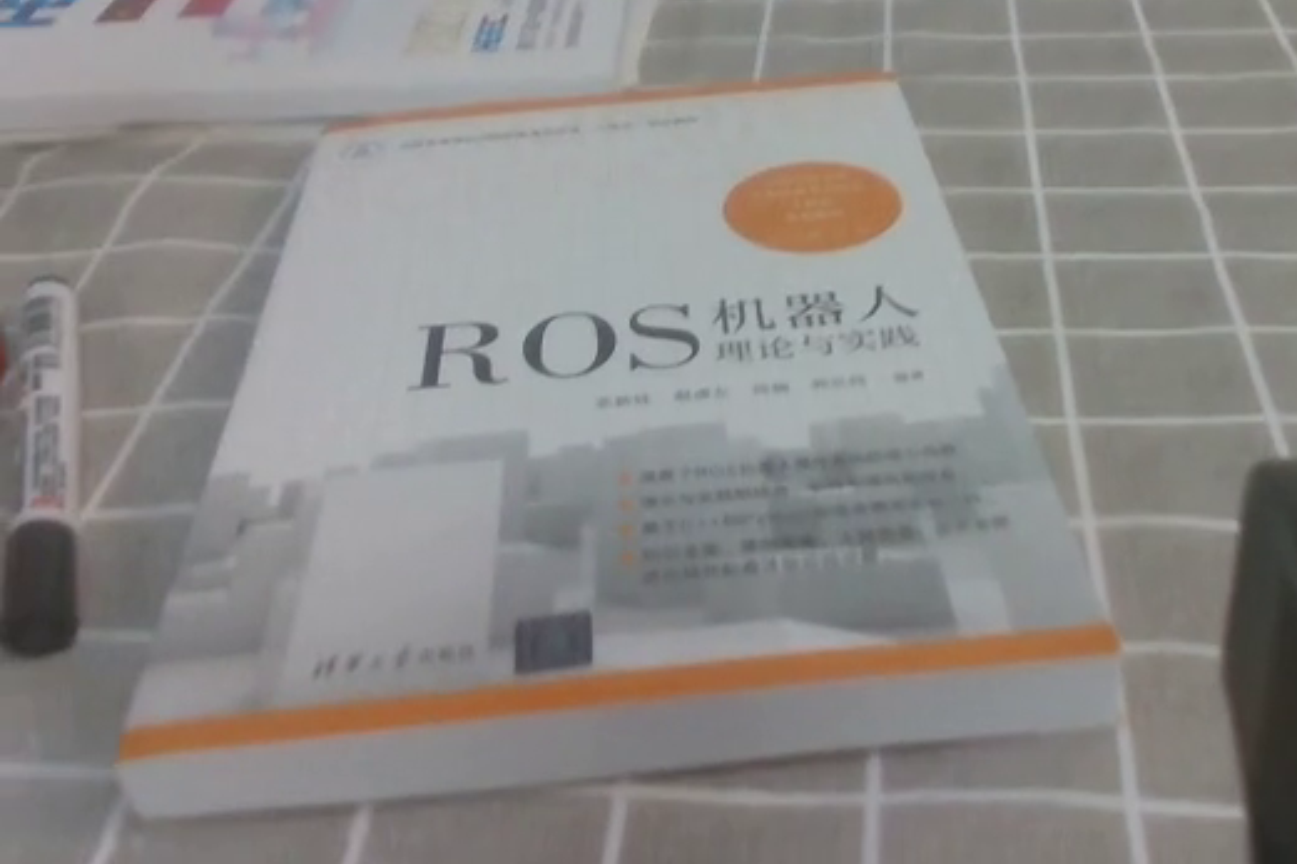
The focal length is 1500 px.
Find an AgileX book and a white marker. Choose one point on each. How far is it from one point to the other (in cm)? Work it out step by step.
AgileX book: pixel (633, 466), depth ≈ 33.5 cm
White marker: pixel (41, 544), depth ≈ 34.0 cm
Difference in the image plane ≈ 13.4 cm
Depth difference = 34.0 - 33.5 = 0.5 cm
Total distance = √(difference in the image plane² + depth difference²) = √(13.4² + 0.5²) = 13.4 cm
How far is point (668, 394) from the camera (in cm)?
35.6
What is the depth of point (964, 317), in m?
0.378
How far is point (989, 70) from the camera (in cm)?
54.5
